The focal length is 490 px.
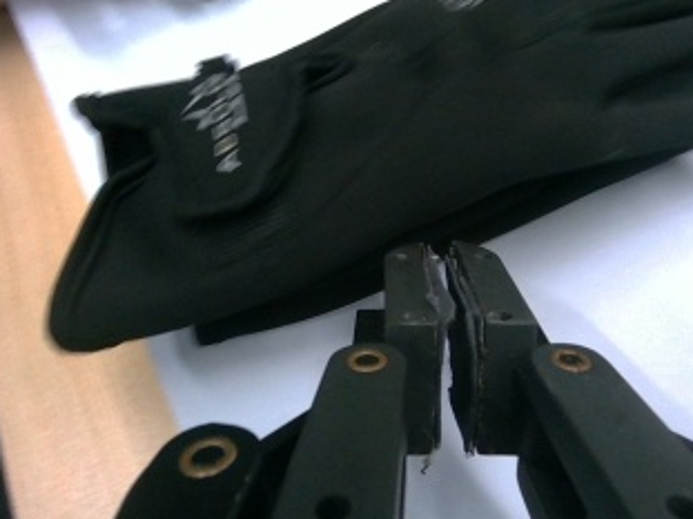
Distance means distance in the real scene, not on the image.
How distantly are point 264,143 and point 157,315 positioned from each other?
0.045 meters

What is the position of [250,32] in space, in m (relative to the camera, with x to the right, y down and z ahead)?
(-0.041, -0.099, 0.214)

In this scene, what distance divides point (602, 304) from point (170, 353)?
0.122 m

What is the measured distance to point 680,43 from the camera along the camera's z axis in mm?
127

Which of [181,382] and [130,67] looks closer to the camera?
[181,382]

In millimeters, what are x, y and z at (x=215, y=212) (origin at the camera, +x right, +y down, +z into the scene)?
(-28, -10, 106)

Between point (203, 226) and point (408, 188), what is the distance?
45 millimetres

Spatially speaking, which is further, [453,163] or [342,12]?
[342,12]

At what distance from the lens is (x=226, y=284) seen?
0.103 m

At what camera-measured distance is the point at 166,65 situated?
0.694 ft

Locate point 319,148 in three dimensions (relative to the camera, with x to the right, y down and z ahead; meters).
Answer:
(-0.006, -0.026, 0.114)

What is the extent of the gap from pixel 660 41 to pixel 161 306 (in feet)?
0.477

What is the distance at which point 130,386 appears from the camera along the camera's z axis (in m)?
0.153

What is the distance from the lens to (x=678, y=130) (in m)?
0.116

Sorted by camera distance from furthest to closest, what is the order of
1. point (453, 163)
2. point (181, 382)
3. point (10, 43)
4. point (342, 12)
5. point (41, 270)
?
point (10, 43) > point (342, 12) > point (41, 270) > point (181, 382) > point (453, 163)

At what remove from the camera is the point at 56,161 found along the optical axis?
0.203 metres

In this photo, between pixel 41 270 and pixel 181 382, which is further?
pixel 41 270

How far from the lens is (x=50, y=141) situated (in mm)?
209

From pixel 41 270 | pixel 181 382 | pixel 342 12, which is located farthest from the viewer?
pixel 342 12

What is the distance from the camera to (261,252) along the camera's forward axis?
0.104m

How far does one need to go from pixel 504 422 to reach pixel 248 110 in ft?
0.323

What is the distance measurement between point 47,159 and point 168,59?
0.063m

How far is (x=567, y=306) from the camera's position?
4.74 inches
